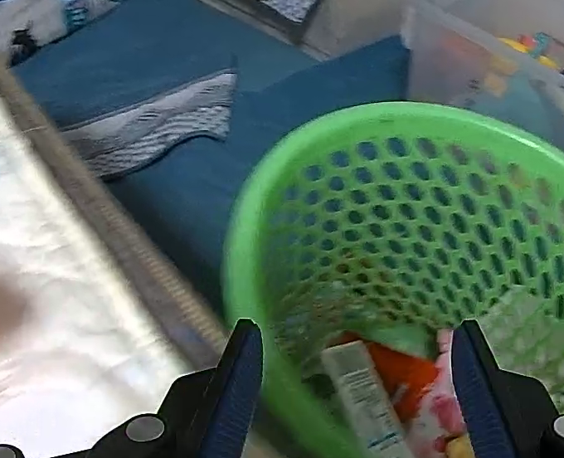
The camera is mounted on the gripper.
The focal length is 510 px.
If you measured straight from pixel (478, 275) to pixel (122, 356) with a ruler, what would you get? 306mm
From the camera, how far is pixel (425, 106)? 336mm
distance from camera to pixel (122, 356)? 212mm
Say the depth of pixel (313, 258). 381mm
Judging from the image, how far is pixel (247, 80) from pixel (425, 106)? 596mm
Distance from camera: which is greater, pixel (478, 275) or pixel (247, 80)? pixel (247, 80)
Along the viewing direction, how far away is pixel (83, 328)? 220mm
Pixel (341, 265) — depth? 414mm
